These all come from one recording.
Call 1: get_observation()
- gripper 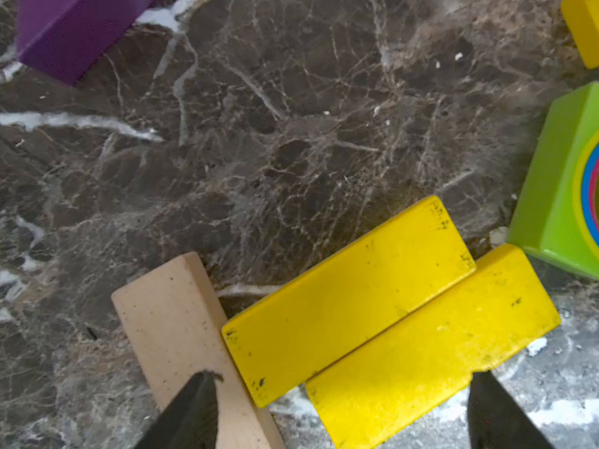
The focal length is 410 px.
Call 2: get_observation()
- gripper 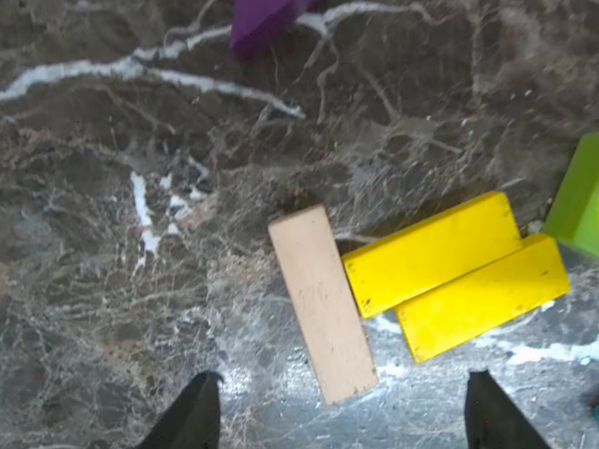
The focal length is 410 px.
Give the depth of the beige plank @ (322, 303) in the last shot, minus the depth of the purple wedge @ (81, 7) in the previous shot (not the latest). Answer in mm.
59 mm.
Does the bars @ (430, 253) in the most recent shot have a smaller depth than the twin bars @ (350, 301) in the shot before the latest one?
No.
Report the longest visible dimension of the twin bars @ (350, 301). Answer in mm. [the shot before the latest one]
~89 mm.
